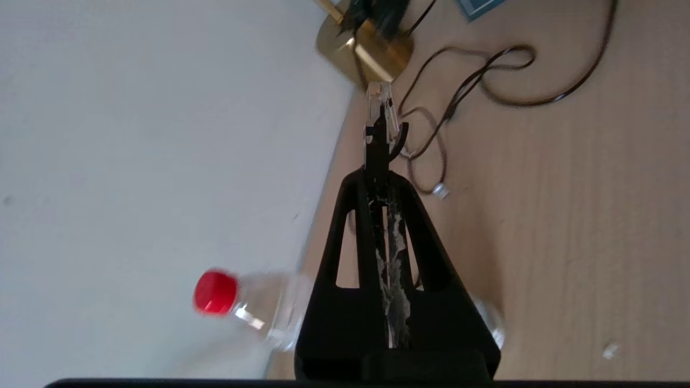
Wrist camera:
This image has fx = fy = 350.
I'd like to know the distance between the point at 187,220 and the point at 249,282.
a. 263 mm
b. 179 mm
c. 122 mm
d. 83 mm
b
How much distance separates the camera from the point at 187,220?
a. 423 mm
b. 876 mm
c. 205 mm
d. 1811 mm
a
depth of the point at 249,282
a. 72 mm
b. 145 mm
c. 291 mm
c
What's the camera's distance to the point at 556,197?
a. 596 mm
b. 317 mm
b
